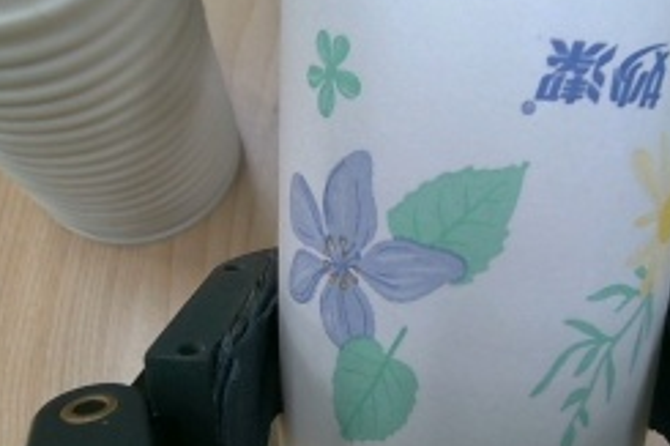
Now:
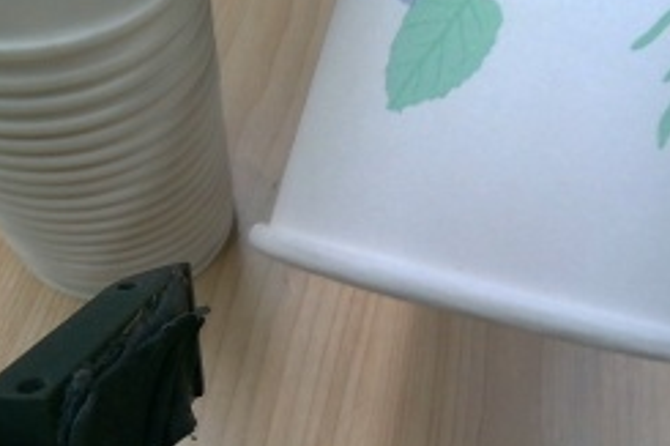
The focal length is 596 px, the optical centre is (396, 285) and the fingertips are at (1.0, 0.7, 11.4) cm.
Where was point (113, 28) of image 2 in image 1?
out of view
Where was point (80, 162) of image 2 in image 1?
[80, 121]
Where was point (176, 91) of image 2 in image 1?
[160, 43]
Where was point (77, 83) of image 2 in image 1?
[64, 46]
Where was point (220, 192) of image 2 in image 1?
[218, 133]
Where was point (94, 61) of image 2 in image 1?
[76, 23]
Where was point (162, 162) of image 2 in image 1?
[157, 113]
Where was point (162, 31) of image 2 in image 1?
out of view
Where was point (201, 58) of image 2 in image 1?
[178, 7]
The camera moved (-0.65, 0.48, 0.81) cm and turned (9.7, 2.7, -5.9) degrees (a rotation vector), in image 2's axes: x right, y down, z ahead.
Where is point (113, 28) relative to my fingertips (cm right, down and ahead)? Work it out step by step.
Match in image 1: out of view, so can't triangulate
Depth ≈ 11.1 cm
Right of the camera = (x − centre x) × depth ÷ focal length = (113 − 396) × 11.1 ÷ 596 = -5.3 cm
Down from the camera = (y − centre y) × depth ÷ focal length = (28 − 285) × 11.1 ÷ 596 = -4.8 cm
Offset = (right, down, depth) − fingertips = (-5.3, -4.8, 11.1) − (1.0, 0.7, 11.4) = (-6.3, -5.5, -0.3) cm
If I closed now, would that point be between the fingertips? no
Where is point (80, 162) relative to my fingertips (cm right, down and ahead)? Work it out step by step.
Match in image 1: (80, 121)
Lens distortion: small
Corrected for the turn = (80, 121) rotated by (-9.7, -2.7, 5.9) degrees = (69, 190)
Disparity in y = 190 − 162 = 28 px
Pixels from centre = 190 − 285 = -95 px
Depth = (focal length × move down − pixels from centre × move ahead) ÷ disparity = (596 × 0.48 − (-95) × 0.81) ÷ 28 = (286.08 − (-76.95)) ÷ 28 = 363.03 ÷ 28 = 13.0 cm
Right of the camera = (x − centre x) × depth ÷ focal length = (80 − 396) × 13.0 ÷ 596 = -6.9 cm
Down from the camera = (y − centre y) × depth ÷ focal length = (162 − 285) × 13.0 ÷ 596 = -2.7 cm
Offset = (right, down, depth) − fingertips = (-6.9, -2.7, 13.0) − (1.0, 0.7, 11.4) = (-7.9, -3.4, 1.6) cm
If I closed now, would that point be between the fingertips? no
